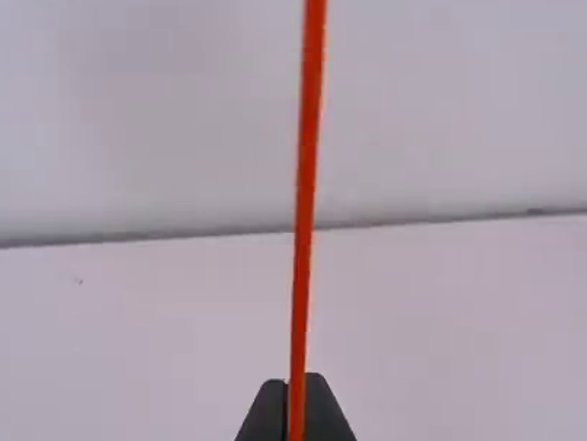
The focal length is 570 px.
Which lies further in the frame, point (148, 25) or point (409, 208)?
point (409, 208)

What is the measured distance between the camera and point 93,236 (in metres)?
0.452

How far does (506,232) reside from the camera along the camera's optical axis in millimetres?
568

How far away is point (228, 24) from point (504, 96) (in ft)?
0.776

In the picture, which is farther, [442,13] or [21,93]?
[442,13]

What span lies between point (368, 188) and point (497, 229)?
0.158 m

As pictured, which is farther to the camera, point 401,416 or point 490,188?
point 490,188

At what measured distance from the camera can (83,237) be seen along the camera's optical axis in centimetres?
45.1

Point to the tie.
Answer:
(308, 134)

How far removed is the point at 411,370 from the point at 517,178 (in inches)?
8.86

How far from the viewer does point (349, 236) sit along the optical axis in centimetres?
50.9

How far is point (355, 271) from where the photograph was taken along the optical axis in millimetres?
488

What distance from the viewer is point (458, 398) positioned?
0.442 metres

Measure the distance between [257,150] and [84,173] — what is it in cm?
12.4

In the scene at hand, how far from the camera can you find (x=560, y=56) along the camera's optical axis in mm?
424

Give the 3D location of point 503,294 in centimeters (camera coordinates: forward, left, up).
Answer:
(51.8, -19.0, -6.7)

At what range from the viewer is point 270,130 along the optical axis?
411 mm

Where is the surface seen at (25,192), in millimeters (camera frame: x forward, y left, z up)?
(396, 188, 19)
